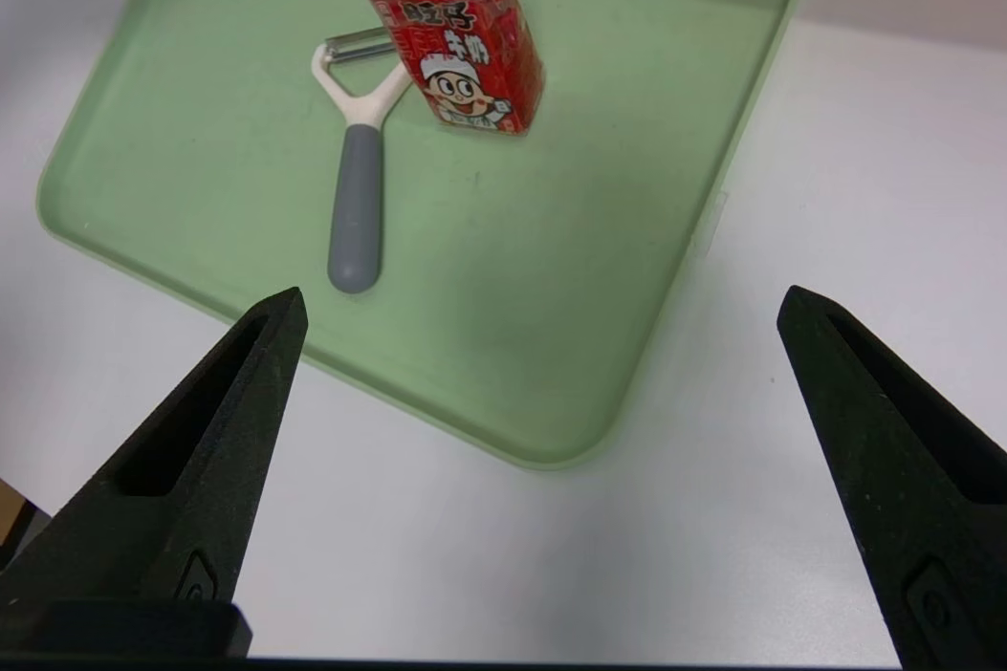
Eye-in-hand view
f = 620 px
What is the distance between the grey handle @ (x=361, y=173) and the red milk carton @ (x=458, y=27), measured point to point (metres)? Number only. 0.093
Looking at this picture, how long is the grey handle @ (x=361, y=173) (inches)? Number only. 3.4
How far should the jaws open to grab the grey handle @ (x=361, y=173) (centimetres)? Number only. 2.3
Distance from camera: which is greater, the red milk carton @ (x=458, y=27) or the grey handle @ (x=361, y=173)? grey handle
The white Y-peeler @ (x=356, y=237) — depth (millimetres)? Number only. 292
